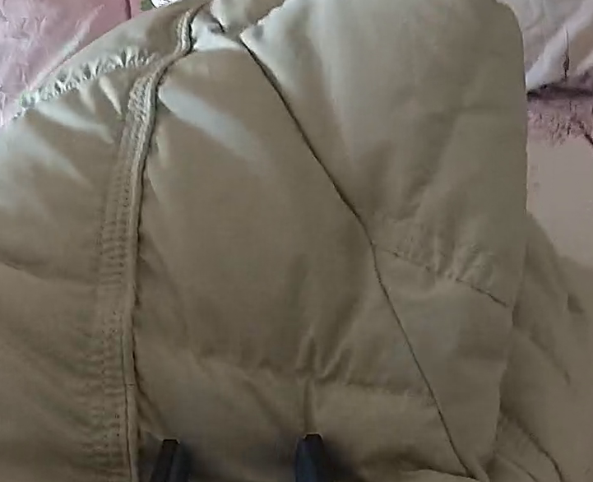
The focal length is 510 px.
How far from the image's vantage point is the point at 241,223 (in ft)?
0.364

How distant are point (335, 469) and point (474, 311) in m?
0.045

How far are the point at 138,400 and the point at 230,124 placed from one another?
6.8 cm

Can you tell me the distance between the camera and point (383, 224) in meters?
0.112

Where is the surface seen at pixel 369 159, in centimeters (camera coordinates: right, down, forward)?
(1.7, -1.9, 11.4)

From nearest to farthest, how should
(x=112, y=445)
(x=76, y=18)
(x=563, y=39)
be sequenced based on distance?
(x=112, y=445), (x=563, y=39), (x=76, y=18)

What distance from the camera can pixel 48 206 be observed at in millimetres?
122

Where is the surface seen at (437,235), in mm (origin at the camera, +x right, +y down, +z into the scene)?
(31, -2, 108)

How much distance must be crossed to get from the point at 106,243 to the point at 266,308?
0.042 m

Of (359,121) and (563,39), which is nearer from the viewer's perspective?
(359,121)

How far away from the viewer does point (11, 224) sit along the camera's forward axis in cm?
12.2

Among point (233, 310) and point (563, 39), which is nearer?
point (233, 310)

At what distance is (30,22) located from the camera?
0.479 meters

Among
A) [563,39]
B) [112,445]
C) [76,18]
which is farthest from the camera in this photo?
[76,18]

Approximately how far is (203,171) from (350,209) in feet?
0.114

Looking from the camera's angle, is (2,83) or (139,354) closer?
(139,354)

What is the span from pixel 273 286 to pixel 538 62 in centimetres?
37.1

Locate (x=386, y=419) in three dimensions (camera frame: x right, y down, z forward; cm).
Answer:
(1.9, 3.7, 10.0)

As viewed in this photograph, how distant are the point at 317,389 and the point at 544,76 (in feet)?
1.260

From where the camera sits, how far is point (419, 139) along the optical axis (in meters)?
0.112

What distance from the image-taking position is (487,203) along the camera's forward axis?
108mm

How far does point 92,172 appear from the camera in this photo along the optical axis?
122 millimetres

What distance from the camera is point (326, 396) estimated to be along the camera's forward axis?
0.104 metres
